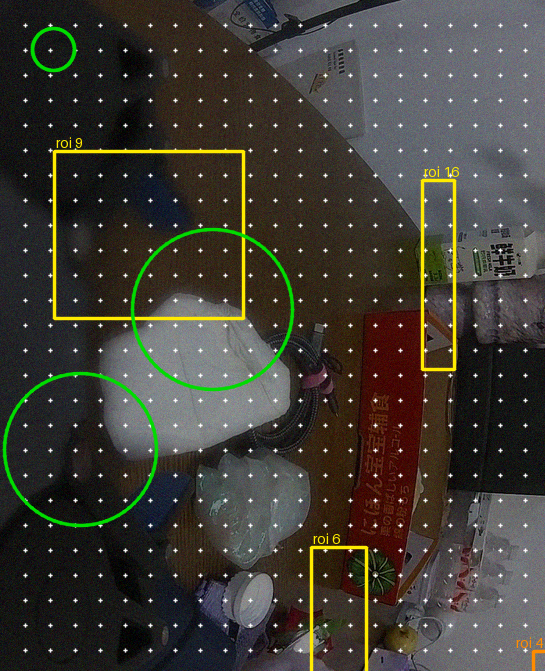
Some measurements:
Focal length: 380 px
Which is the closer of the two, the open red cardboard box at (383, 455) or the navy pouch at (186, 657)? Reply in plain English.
Weighing the open red cardboard box at (383, 455) against the navy pouch at (186, 657) for camera distance, the nearer is the navy pouch.
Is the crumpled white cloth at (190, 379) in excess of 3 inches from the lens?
Yep
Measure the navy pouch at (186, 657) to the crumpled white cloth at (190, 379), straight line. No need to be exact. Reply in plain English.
The vector from the navy pouch at (186, 657) to the crumpled white cloth at (190, 379) has a length of 6 inches.
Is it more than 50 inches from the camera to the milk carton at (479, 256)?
Nope
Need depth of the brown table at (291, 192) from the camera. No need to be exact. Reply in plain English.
By my estimate, the brown table at (291, 192) is 12 inches from the camera.
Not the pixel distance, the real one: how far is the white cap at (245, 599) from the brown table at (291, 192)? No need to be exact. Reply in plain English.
A string stretched from the white cap at (245, 599) to the brown table at (291, 192) would measure 12 inches.
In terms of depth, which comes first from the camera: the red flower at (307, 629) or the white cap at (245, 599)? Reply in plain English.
Of the white cap at (245, 599) and the red flower at (307, 629), the one nearer the lens is the white cap.
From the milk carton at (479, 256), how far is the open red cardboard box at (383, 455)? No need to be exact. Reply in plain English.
Between the milk carton at (479, 256) and the open red cardboard box at (383, 455), the distance is 15 inches.
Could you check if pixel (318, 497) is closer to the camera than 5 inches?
Nope
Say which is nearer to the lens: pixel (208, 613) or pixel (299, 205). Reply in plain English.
Measured from the camera, the closer of pixel (208, 613) and pixel (299, 205) is pixel (208, 613).
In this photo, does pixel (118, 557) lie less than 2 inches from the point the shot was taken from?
Nope
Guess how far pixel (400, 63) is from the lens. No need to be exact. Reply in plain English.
The photo places pixel (400, 63) at a depth of 32 inches.
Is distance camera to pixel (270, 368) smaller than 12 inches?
Yep
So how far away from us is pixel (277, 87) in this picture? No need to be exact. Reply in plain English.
The z-distance from the camera to pixel (277, 87) is 11 inches.
